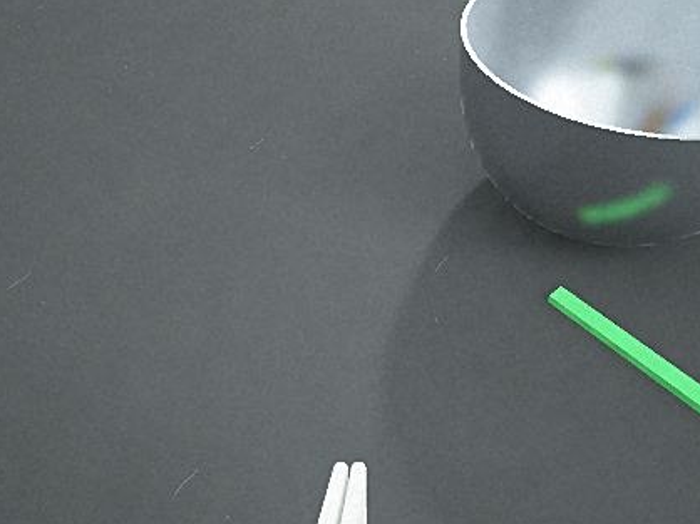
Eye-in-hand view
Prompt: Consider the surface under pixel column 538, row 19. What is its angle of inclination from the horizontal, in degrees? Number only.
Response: 82

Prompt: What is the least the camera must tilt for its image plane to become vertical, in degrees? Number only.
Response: 47

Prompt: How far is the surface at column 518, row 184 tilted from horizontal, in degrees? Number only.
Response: 72

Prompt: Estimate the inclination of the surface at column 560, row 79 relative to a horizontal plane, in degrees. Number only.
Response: 60

